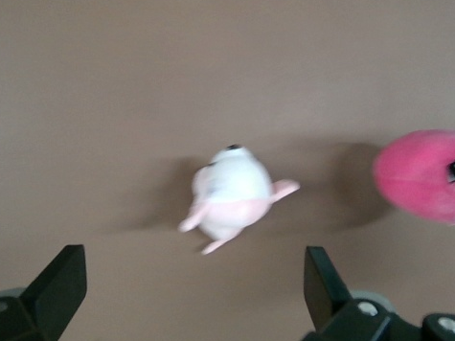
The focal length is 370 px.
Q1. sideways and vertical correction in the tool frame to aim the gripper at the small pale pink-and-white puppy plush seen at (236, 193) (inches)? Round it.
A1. 1 in right; 2 in down

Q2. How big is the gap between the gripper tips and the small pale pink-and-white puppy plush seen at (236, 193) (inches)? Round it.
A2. 13 in

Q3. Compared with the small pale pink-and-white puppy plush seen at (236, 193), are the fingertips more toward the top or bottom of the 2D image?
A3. bottom

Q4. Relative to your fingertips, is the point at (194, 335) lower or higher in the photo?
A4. lower

